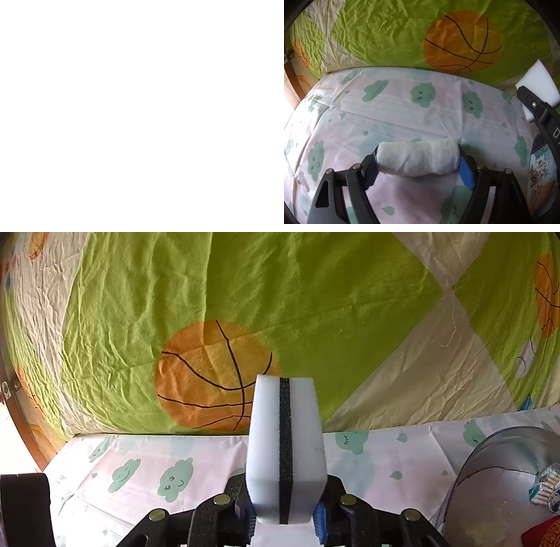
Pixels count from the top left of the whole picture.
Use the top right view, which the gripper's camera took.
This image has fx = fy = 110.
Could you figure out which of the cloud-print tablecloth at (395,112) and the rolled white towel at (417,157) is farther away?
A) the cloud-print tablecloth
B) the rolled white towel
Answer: A)
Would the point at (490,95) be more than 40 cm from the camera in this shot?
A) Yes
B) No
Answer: B)
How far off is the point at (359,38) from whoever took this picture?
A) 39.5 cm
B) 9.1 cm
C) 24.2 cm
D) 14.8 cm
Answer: D)
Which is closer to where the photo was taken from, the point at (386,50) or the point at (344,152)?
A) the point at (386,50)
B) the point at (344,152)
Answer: B)
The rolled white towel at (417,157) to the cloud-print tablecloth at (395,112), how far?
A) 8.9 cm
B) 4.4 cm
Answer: A)
